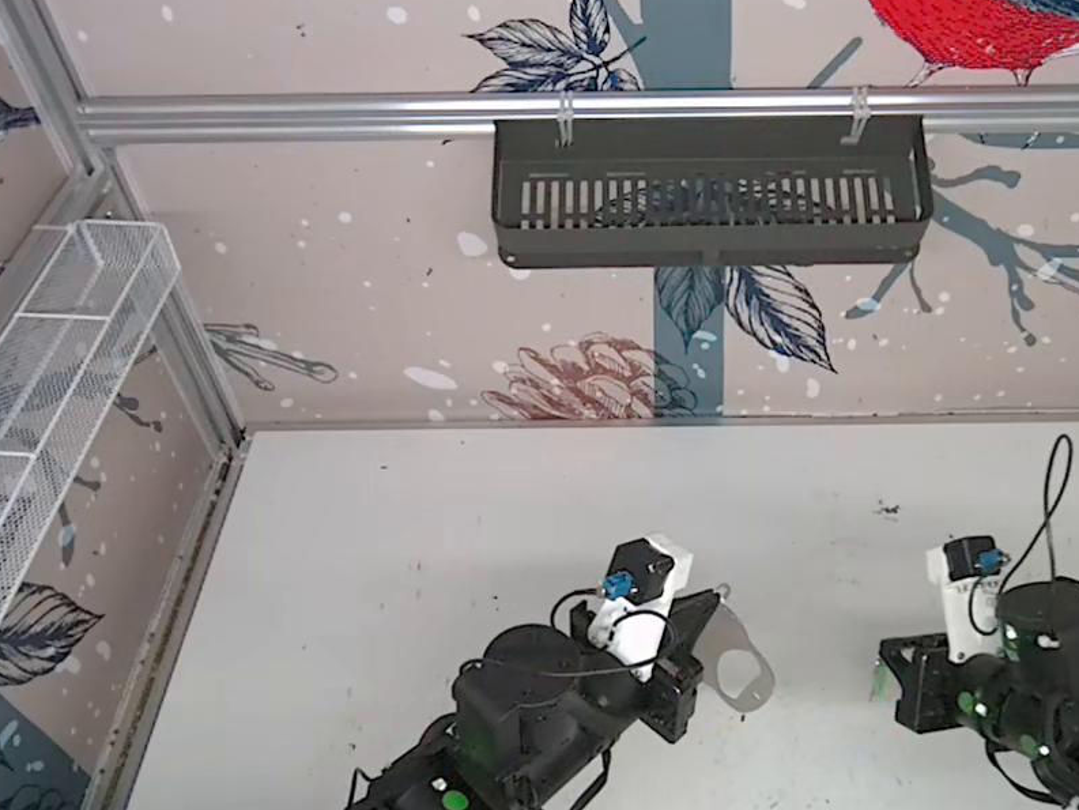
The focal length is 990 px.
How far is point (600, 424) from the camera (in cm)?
130.0
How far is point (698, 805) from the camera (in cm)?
92.5
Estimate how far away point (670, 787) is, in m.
0.937
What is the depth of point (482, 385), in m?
1.264
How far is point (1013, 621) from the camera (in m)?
0.646
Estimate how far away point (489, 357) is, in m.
1.236
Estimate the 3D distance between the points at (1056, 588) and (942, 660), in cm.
10.9
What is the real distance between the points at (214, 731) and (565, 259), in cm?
58.3
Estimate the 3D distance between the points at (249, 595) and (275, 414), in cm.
29.3
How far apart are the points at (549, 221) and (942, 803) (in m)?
0.667
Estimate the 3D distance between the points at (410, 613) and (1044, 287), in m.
0.816
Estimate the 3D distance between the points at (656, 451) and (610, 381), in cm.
11.1
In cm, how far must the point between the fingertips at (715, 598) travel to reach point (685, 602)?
3.7
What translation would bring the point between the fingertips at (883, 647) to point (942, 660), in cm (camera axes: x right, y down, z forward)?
1.9, -0.5, -10.4
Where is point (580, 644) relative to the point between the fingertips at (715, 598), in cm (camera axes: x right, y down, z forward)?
-9.8, 3.0, -3.3
